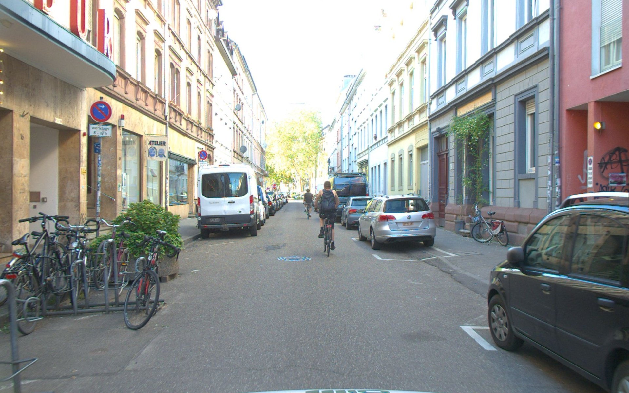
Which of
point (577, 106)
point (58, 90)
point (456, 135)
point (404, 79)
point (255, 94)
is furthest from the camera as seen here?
point (255, 94)

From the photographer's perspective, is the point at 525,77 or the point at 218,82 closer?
the point at 525,77

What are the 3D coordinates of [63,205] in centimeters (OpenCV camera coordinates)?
(-683, 30, 1411)

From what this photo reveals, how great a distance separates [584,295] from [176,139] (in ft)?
78.0

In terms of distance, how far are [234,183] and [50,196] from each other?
6.07 m

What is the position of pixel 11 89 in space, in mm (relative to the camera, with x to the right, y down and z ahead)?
(-6231, -1993, 10696)

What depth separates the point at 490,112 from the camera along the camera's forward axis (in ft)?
53.8

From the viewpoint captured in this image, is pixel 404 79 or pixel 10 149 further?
pixel 404 79

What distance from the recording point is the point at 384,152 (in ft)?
119

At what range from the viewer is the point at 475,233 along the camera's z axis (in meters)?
15.3

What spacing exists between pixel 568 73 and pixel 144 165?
49.8 ft

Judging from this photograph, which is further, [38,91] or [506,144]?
[506,144]

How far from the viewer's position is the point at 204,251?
14.6 meters

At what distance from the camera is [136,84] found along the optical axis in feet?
63.6

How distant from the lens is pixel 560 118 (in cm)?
1181

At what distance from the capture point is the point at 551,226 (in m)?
4.63

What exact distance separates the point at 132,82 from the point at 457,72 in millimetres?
11916

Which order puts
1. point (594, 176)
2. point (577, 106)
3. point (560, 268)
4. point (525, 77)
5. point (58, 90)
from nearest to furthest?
point (560, 268) < point (594, 176) < point (577, 106) < point (58, 90) < point (525, 77)

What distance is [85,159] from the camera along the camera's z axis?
47.4ft

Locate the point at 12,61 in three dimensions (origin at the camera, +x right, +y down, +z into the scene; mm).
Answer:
(-6269, -2580, 10813)

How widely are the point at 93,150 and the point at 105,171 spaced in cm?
79

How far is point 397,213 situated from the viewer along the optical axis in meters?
14.5

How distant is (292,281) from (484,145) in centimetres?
1023
